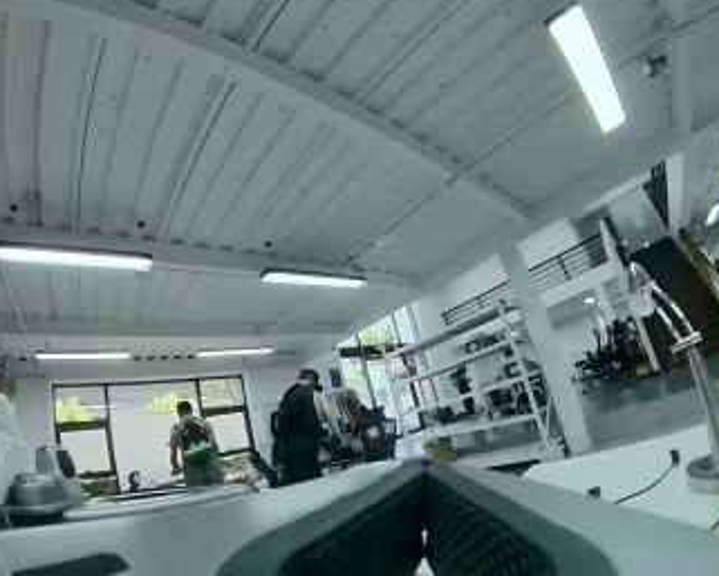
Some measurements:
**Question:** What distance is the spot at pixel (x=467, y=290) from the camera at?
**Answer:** Around 574 centimetres.

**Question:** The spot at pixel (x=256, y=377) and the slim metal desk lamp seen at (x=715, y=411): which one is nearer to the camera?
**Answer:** I'd say the slim metal desk lamp seen at (x=715, y=411).

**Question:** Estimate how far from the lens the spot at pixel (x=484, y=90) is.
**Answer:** I'd estimate 206 centimetres.

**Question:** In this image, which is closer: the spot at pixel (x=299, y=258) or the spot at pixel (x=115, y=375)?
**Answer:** Going with the spot at pixel (x=299, y=258).

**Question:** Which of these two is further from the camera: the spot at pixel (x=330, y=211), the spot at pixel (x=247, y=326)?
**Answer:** It's the spot at pixel (x=247, y=326).

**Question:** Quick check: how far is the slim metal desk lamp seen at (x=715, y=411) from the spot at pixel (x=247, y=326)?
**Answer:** Roughly 526 centimetres in a straight line.

